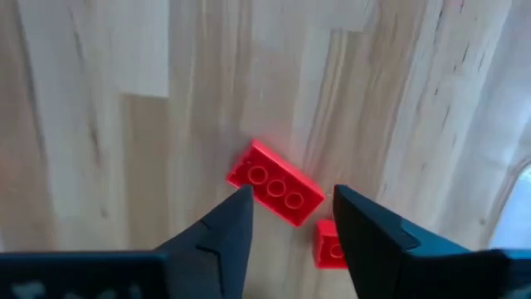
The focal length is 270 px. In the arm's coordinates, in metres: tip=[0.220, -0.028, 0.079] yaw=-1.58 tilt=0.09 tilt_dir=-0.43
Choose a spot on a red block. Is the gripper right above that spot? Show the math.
Red block: at (288, 193)
Spot straight below the gripper: (280, 141)
Gap right in the image ≈ 0.004 m
Gap up in the image ≈ -0.033 m
Image right, in the arm's axes = (cos(yaw), sin(yaw)) = (cos(-1.58), sin(-1.58)) = (-0.009, -1.000)
Image up, in the arm's axes = (-sin(yaw), cos(yaw)) = (1.000, -0.009)
Move = gap right × image right + gap up × image up = 0.004 × (-0.009, -1.000) + (-0.033) × (1.000, -0.009) = (-0.033, -0.004) m
New position = tip + move = (0.220, -0.028) + (-0.033, -0.004) = (0.187, -0.032) m
Length of the move = √((-0.033)² + (-0.004)²) = 0.033 m
Lined up (within 0.02 m)? 0.033 ≥ 0.02, so no
